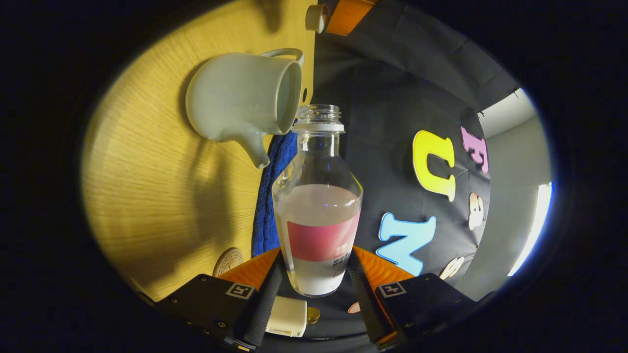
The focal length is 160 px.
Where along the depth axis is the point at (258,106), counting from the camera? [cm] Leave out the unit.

6.8

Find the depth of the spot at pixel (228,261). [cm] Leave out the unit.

15.4

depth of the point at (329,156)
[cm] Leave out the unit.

9.0

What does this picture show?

A gripper's jaws are around a clear bottle with a pinkish-red label, with a pale spouted pot on a wood-look surface to one side and colourful letters on a black surface to the other.

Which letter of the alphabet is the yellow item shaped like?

The letter U

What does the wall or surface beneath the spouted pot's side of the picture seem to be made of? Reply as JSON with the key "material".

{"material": "wood"}

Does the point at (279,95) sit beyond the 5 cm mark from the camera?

Yes.

